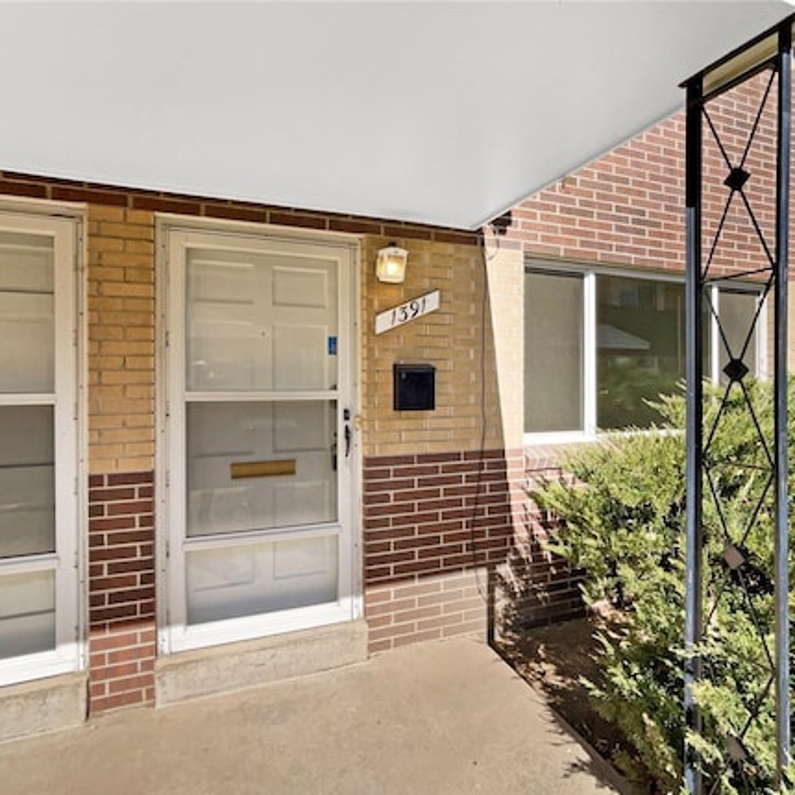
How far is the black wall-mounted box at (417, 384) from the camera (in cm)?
350.0
